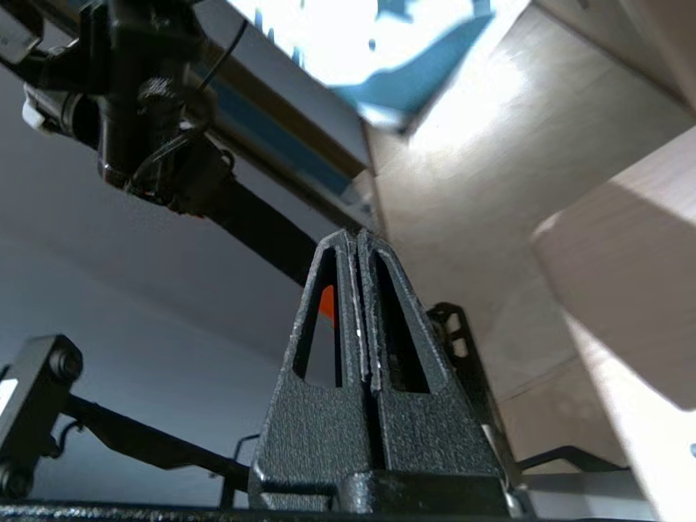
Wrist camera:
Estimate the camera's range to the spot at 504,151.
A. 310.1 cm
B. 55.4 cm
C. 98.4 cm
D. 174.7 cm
D.
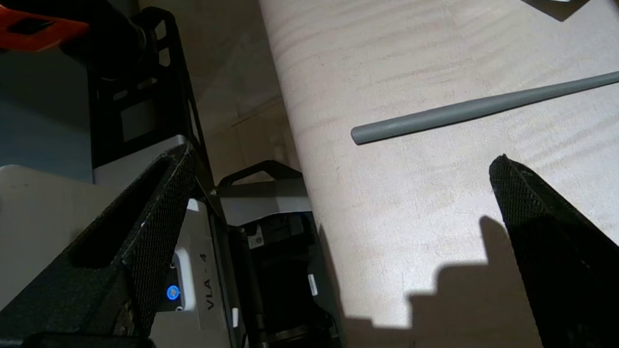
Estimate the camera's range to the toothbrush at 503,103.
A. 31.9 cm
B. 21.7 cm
B.
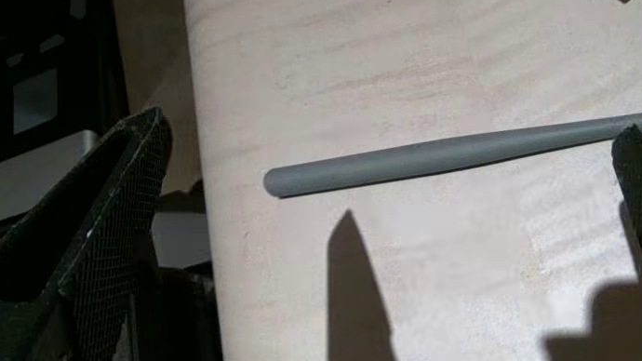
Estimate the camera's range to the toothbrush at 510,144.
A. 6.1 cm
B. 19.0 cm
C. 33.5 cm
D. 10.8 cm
B.
